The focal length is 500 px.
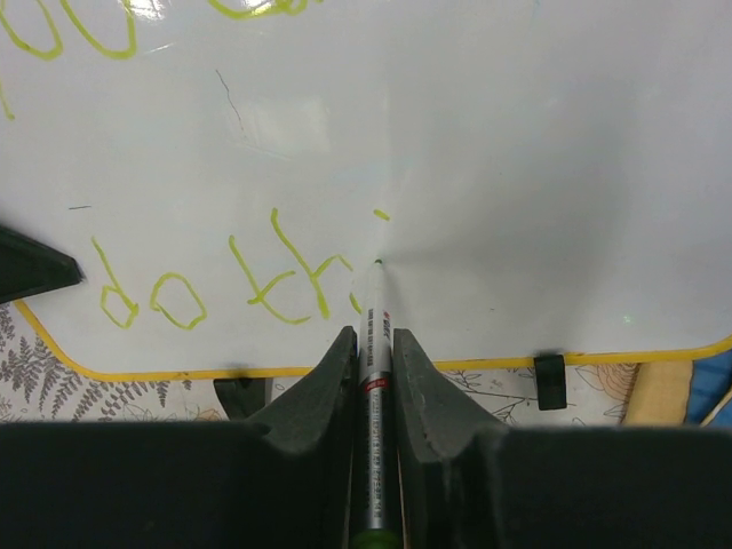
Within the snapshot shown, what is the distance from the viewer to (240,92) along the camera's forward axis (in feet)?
0.564

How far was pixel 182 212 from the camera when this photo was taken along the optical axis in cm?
20.8

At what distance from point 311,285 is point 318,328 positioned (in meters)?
0.026

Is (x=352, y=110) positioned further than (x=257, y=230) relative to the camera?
No

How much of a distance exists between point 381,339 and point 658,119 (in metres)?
0.116

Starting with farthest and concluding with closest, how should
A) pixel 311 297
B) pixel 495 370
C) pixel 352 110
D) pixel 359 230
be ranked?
1. pixel 495 370
2. pixel 311 297
3. pixel 359 230
4. pixel 352 110

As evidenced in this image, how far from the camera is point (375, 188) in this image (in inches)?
7.39

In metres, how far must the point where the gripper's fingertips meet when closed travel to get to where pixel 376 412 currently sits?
0.046

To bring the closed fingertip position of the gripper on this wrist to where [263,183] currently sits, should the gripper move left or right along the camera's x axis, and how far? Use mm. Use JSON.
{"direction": "left", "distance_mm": 43}

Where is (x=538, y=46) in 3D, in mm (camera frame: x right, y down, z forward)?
(52, -69, 149)

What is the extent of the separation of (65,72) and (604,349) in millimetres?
241

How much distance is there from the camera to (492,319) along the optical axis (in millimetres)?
218

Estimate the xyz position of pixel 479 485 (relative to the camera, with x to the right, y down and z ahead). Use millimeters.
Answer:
(9, 16, 37)

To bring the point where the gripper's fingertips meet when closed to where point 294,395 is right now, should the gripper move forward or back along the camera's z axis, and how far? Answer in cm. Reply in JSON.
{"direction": "back", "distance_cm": 5.7}

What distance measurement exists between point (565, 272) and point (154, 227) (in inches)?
6.83

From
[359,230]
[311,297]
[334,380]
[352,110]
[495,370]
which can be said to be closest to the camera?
[334,380]

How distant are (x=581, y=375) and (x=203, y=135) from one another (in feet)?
0.675

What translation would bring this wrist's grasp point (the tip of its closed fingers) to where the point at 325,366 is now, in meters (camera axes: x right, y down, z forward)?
(-0.013, 0.000, -0.039)

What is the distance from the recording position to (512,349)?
0.226 metres

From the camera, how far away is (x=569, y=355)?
22.2cm

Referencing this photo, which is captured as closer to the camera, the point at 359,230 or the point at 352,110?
the point at 352,110

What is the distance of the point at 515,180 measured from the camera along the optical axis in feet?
0.581

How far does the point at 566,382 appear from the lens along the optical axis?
245mm

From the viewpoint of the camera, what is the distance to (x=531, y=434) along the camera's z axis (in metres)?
0.033

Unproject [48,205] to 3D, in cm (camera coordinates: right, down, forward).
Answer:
(-13.8, -3.0, 21.8)

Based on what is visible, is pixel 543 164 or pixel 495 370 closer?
pixel 543 164

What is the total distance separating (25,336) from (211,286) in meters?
0.202
